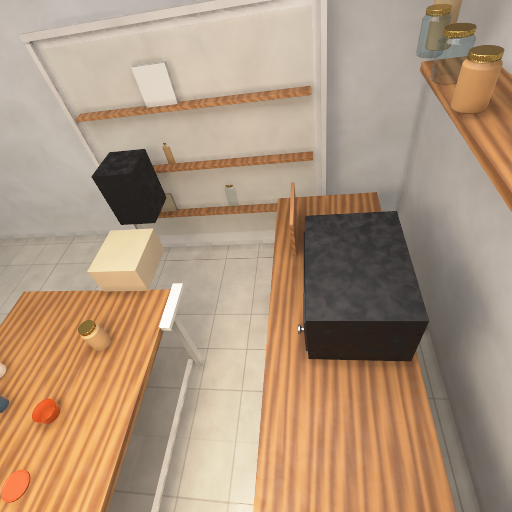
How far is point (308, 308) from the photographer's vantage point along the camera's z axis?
1.22m

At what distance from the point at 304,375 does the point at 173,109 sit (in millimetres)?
1801

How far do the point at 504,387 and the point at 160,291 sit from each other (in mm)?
1675

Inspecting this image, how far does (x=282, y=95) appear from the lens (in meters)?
2.00

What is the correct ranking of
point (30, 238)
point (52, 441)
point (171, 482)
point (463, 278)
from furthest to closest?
point (30, 238), point (171, 482), point (463, 278), point (52, 441)

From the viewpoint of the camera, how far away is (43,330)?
5.752 ft

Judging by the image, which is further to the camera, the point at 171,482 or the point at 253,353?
the point at 253,353

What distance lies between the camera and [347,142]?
99.31 inches

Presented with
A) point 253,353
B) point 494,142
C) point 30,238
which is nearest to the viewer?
point 494,142

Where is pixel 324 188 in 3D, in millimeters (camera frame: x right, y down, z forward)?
(532, -524, 2536)

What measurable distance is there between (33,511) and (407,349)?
4.986 ft

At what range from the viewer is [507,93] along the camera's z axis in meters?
1.05

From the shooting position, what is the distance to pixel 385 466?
112.5 centimetres

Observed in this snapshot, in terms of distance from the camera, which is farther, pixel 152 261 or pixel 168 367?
pixel 168 367

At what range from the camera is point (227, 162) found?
2.42m

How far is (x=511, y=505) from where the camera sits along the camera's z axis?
53.22 inches

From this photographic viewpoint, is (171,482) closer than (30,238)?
Yes

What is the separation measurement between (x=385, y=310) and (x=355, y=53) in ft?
5.72

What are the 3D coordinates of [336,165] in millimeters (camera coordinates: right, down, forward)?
(661, -743, 2680)

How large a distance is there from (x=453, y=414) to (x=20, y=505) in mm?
2144

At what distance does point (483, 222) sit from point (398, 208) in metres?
1.49

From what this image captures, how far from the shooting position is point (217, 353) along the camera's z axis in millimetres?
2408

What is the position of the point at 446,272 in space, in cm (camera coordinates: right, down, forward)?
(113.2, 9.8, 194.0)
